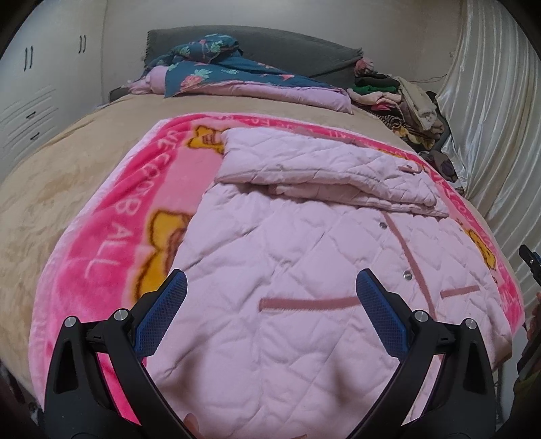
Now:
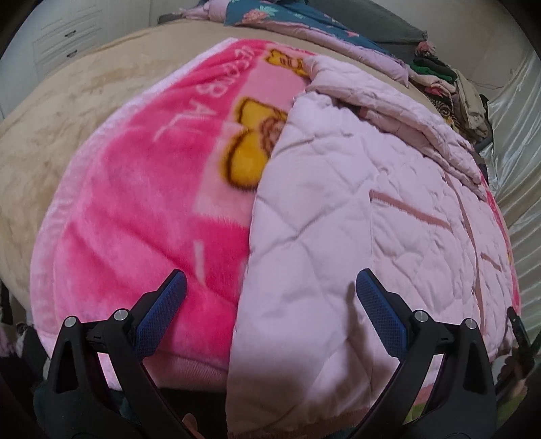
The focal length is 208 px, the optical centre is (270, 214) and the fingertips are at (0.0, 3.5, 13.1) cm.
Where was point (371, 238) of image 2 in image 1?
[257, 351]
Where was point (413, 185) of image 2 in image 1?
[327, 265]
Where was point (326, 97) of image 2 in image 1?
[229, 188]
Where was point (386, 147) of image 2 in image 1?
[296, 227]
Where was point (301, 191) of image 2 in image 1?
[177, 327]
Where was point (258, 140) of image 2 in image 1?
[162, 263]
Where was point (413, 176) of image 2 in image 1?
[331, 250]
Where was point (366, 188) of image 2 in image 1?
[256, 299]
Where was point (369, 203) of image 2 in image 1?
[256, 316]
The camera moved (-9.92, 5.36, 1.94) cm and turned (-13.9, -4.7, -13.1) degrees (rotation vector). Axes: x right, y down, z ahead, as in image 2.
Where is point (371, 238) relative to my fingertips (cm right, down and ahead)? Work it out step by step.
Same point in image 1: (257, 351)
Lens distortion: too large to triangulate
Depth by eye ~ 14.7 cm
Right of the camera ~ 7.8 cm
Down from the camera ~ 1.9 cm
From the fingertips = (right, down, depth) - fingertips = (7.8, 1.9, 14.7) - (0.0, 3.5, 13.1) = (7.8, -1.6, 1.6) cm
Between the fingers? no
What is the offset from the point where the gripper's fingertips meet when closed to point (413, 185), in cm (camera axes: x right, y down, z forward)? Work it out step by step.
Same point in image 1: (327, 265)
Lens distortion: too large to triangulate
Depth by eye ~ 20.6 cm
Right of the camera ~ 17.2 cm
Down from the camera ~ -3.5 cm
From the fingertips = (right, down, depth) - fingertips = (17.2, -3.5, 20.6) - (0.0, 3.5, 13.1) = (17.2, -7.0, 7.5) cm
Between the fingers? no
